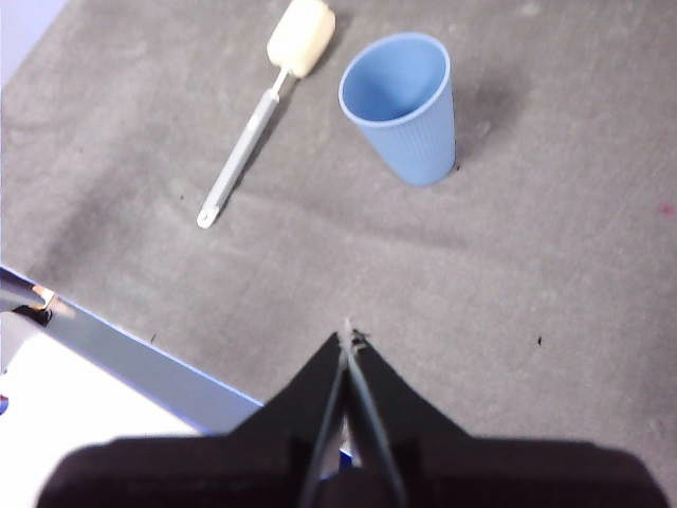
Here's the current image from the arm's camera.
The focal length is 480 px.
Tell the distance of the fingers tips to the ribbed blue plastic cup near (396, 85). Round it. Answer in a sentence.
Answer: The Euclidean distance from the gripper fingertips to the ribbed blue plastic cup near (396, 85) is 31 centimetres.
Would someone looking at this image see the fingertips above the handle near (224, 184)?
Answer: Nope.
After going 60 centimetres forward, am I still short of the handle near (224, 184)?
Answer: nope
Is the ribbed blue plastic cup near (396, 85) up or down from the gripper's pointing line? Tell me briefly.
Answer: Shift up.
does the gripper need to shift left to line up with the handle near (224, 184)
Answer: yep
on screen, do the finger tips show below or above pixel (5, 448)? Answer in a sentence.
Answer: The finger tips appear above pixel (5, 448) in the picture.
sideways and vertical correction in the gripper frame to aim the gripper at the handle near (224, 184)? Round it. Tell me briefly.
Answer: It's 13 centimetres to the left and 4 centimetres down.
